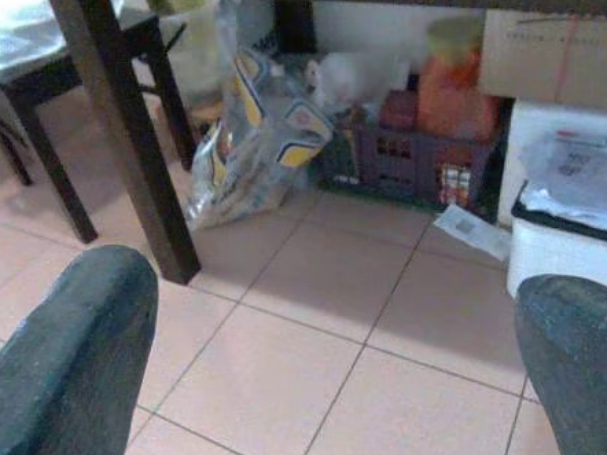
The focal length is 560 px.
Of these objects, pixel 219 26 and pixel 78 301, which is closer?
pixel 78 301

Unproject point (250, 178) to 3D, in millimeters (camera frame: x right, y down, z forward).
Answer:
(-113, -109, 1237)

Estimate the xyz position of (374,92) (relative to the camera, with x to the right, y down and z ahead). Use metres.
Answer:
(0.158, -0.296, 1.242)

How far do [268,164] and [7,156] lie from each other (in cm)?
78.8

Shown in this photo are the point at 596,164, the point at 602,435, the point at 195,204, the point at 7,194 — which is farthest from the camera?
the point at 7,194

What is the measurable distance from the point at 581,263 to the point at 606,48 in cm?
35.1

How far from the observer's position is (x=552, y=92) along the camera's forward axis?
0.991 meters

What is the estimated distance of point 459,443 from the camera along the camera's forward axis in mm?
849

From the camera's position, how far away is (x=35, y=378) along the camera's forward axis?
0.063 m

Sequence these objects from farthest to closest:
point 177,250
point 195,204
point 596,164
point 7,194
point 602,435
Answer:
point 7,194
point 195,204
point 177,250
point 596,164
point 602,435

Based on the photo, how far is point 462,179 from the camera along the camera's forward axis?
3.860ft

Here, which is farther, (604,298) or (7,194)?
(7,194)

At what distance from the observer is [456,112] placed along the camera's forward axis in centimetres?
111.3

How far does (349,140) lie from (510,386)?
616 mm

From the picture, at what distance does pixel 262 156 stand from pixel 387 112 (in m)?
0.278

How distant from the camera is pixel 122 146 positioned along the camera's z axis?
3.114 feet

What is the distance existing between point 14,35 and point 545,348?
1.247 meters

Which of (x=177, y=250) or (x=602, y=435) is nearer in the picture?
(x=602, y=435)

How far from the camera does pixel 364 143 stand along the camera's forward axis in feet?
4.062

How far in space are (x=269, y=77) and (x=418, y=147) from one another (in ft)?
1.140

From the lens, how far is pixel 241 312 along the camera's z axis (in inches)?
43.19

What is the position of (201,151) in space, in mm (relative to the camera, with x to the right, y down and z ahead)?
(-237, -177, 1322)

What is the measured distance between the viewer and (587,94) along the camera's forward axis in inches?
38.08
